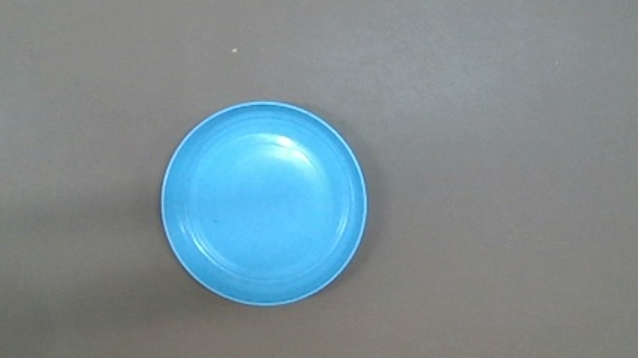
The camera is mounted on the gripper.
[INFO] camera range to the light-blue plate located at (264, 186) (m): 0.571
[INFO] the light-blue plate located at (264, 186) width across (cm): 19.6
